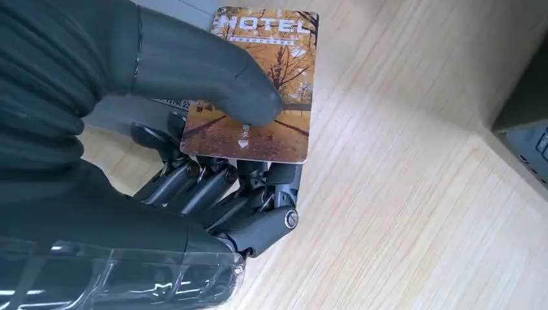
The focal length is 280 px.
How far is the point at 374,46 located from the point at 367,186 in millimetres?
108

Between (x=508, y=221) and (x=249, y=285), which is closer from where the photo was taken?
(x=249, y=285)

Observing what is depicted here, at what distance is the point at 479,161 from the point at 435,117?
0.242 feet

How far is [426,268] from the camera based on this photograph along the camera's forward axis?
10.19 inches

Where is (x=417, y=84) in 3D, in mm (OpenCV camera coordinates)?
(118, -60, 228)

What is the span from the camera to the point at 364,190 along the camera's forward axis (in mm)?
223

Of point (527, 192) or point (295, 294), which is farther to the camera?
point (527, 192)

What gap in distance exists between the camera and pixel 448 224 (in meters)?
0.262

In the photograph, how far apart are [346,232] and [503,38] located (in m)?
0.232

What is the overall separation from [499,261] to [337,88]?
266mm

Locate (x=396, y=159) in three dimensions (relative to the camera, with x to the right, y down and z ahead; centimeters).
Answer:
(10.1, 0.2, 23.1)

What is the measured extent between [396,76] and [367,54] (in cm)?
3.2

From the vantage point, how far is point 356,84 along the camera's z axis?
208 millimetres

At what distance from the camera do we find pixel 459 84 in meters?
0.245

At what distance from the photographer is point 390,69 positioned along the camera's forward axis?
0.217 meters

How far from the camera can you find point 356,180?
0.719 feet

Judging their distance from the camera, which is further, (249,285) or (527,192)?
(527,192)

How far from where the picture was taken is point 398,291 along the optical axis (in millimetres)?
250

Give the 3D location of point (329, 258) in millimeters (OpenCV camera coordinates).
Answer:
(43, 79, 219)

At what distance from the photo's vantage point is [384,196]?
0.231 meters

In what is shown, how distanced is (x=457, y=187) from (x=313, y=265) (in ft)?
0.525
